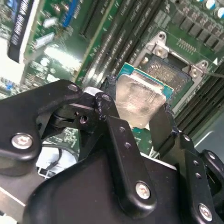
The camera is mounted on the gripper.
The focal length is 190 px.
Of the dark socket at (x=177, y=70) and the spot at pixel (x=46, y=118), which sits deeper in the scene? The dark socket at (x=177, y=70), I'd say.
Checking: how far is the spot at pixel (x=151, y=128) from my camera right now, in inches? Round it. It's about 6 inches away.
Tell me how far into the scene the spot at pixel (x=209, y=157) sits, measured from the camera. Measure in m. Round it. It's about 0.11 meters away.
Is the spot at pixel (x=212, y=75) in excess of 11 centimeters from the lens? Yes
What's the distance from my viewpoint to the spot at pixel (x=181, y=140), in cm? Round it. 11 centimeters, roughly.
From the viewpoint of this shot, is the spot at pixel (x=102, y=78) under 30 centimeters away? Yes
